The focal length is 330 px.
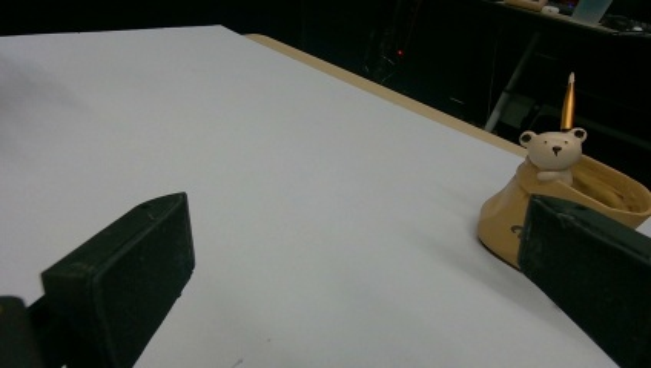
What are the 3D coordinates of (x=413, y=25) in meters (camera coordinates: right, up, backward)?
(0.546, 0.970, -2.018)

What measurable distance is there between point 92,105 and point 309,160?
23.1 cm

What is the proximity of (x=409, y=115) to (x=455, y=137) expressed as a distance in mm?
68

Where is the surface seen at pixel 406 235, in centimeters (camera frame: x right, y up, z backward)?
(6.5, -4.0, -26.4)

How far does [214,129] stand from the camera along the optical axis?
0.342 metres

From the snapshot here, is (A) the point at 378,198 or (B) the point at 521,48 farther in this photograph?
(B) the point at 521,48

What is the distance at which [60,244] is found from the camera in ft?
0.670

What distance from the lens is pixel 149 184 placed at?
26.0cm

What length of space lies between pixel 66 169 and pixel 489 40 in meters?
1.941

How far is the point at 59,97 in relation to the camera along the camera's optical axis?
34.0 cm

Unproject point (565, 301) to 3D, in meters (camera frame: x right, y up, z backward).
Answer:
(0.054, -0.026, -0.073)

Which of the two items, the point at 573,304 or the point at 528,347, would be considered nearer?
the point at 573,304

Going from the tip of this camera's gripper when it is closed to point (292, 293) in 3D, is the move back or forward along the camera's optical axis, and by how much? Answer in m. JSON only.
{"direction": "forward", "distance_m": 0.093}

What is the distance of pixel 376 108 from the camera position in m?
0.456

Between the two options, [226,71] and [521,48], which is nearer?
[226,71]

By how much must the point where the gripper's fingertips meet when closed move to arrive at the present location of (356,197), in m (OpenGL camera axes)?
(0.020, -0.003, -0.181)

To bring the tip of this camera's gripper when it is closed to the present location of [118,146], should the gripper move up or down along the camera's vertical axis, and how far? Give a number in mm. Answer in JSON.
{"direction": "up", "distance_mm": 42}

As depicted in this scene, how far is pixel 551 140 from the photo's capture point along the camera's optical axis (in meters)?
0.206

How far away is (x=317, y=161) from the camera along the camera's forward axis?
0.326 metres

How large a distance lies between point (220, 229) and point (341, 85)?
13.39 inches

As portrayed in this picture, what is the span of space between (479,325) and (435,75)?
2086mm

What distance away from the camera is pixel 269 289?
0.673 ft

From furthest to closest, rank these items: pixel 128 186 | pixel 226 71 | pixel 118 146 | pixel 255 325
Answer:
pixel 226 71
pixel 118 146
pixel 128 186
pixel 255 325

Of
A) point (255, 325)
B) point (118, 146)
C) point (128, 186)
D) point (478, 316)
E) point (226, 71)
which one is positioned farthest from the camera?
point (226, 71)

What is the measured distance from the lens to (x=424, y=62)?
2.068 m

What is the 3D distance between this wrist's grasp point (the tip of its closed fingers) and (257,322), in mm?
112

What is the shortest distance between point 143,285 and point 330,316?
15.0cm
